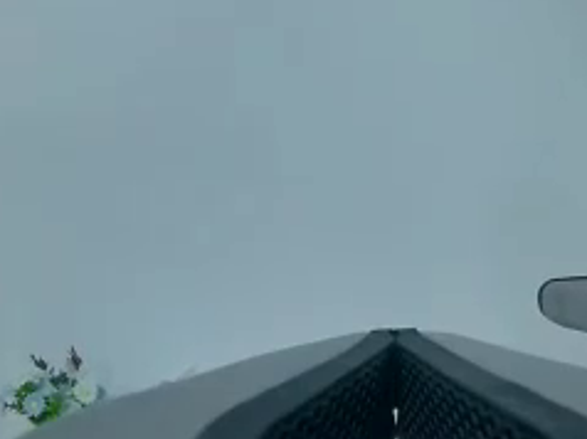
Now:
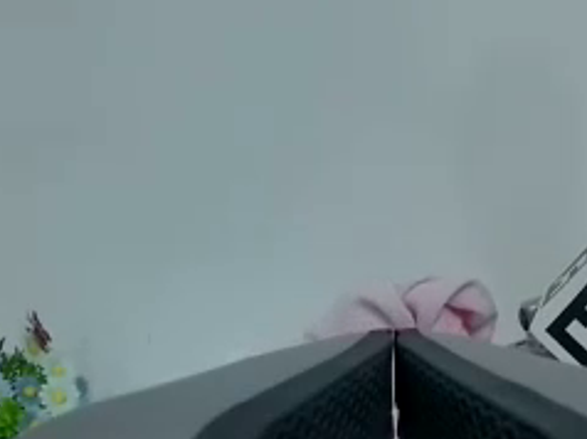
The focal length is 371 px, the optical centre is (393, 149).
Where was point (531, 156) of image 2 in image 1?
[398, 207]
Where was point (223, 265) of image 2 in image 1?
[183, 305]
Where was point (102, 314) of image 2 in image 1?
[112, 344]
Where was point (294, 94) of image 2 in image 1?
[218, 189]
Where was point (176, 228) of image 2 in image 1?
[153, 284]
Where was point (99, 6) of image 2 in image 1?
[93, 145]
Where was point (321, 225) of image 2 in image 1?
[243, 274]
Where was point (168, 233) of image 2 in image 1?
[149, 287]
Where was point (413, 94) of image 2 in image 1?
[297, 177]
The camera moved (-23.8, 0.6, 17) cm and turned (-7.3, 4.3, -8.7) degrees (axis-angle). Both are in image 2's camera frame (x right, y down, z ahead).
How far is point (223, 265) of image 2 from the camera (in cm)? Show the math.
Match in image 1: (183, 305)
Lens distortion: too large to triangulate
Depth by eye ≈ 38.1 cm
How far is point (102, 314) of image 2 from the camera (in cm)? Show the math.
Match in image 1: (112, 344)
Lens distortion: too large to triangulate
Depth by eye ≈ 33.9 cm
